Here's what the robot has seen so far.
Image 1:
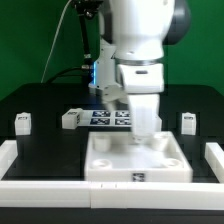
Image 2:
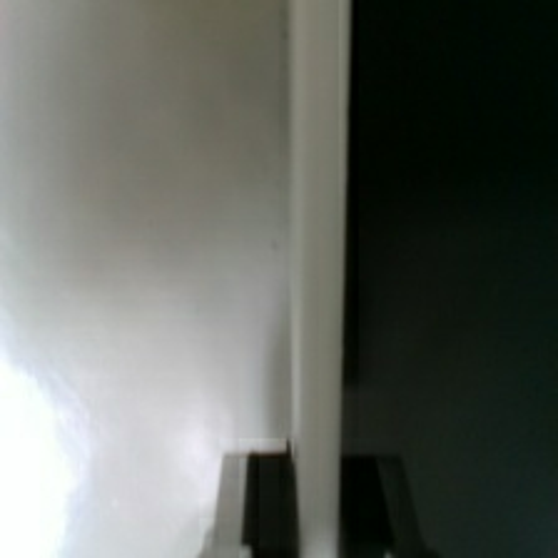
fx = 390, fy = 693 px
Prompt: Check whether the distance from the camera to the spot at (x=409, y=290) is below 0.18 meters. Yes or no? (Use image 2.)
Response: Yes

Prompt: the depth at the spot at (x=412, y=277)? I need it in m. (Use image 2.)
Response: 0.107 meters

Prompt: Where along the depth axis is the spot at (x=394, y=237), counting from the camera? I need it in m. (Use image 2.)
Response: 0.104 meters

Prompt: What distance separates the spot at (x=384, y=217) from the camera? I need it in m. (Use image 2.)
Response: 0.103 meters

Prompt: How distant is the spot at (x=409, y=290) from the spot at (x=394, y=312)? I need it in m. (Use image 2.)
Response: 0.005 meters

